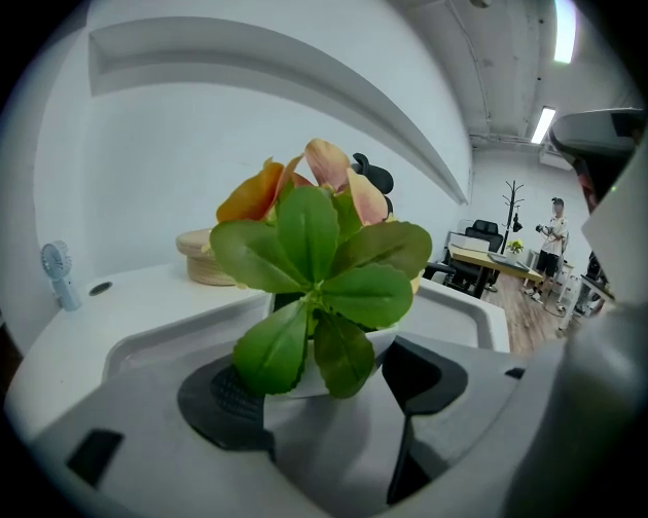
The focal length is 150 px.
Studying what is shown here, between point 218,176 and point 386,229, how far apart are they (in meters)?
0.547

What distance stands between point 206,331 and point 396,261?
195 millimetres

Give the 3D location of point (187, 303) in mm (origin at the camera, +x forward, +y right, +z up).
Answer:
(194, -215, -70)

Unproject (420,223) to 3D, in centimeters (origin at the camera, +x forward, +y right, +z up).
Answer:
(147.0, 101.2, 37.6)

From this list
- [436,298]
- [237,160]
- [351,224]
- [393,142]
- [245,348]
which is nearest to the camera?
[245,348]

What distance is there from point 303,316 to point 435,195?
223.2 centimetres

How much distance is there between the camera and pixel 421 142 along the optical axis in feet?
2.972

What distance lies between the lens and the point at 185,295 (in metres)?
0.214

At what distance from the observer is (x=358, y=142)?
0.693 metres

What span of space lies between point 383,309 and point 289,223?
62 millimetres

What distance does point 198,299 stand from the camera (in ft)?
0.686

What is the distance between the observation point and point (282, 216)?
7.5cm

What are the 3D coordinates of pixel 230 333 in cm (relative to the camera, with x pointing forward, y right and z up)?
(14.6, -10.2, -8.2)

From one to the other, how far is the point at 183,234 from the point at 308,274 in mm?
344

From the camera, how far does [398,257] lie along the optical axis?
2.97 inches

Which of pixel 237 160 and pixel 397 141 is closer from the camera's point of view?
pixel 237 160

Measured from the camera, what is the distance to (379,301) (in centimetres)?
7.0

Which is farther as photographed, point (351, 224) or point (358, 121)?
point (358, 121)

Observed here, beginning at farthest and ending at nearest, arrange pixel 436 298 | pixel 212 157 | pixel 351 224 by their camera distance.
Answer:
1. pixel 212 157
2. pixel 436 298
3. pixel 351 224

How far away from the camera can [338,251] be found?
82 mm

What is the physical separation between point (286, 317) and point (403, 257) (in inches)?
2.59

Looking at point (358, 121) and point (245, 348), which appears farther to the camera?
point (358, 121)

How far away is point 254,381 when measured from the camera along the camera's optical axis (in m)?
0.061
